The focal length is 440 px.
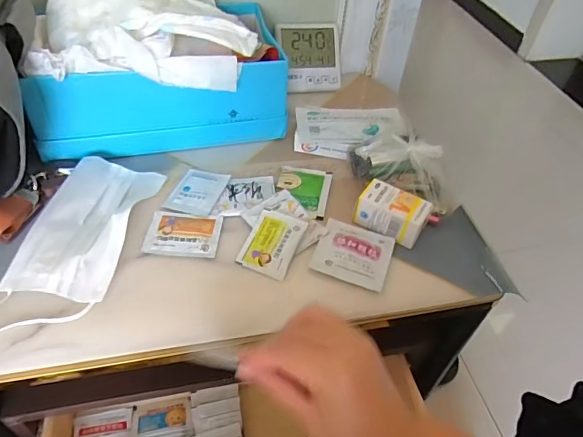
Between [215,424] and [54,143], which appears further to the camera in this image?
[215,424]

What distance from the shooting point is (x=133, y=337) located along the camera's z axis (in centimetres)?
36.6

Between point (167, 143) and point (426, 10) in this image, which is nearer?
point (167, 143)

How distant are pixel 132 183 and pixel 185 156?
75 millimetres

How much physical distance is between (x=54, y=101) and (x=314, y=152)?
0.922ft

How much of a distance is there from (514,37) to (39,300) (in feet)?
7.072

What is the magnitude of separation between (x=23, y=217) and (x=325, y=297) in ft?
0.959

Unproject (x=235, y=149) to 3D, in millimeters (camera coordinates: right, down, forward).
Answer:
(-68, -84, 535)

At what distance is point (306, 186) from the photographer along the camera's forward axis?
1.599 feet

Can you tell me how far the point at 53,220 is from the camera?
40.5 centimetres

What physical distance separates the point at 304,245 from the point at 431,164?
16.5 cm

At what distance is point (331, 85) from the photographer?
629mm

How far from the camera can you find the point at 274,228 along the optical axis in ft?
1.432

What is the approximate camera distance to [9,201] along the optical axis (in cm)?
40.7

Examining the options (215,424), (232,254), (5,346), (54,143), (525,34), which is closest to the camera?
(5,346)

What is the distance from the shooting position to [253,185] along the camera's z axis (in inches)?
18.98

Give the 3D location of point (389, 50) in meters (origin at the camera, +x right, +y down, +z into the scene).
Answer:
(0.152, -0.260, 0.682)

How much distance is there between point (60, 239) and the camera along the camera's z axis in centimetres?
39.5

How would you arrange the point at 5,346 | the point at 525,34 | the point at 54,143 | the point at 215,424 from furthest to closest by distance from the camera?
the point at 525,34, the point at 215,424, the point at 54,143, the point at 5,346

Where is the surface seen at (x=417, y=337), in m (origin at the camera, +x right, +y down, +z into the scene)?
(0.157, 0.148, 0.549)

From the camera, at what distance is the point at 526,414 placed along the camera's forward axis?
0.529 meters

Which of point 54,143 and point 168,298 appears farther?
point 54,143

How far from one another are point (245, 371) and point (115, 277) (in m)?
0.165
